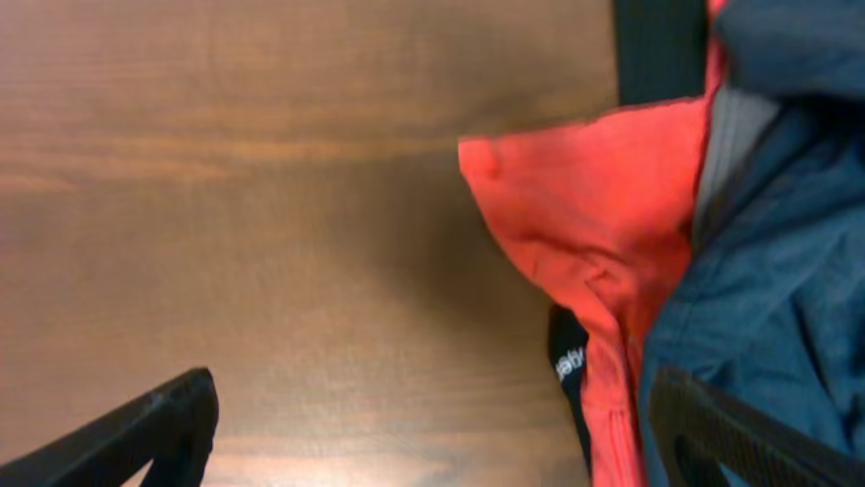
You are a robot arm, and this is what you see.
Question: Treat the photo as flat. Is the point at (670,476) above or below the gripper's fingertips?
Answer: below

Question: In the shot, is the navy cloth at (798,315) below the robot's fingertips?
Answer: no

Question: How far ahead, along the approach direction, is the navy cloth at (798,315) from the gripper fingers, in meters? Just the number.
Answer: 0.108

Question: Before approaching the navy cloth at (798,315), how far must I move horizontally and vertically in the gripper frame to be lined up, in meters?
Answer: right: 0.180, then down: 0.050

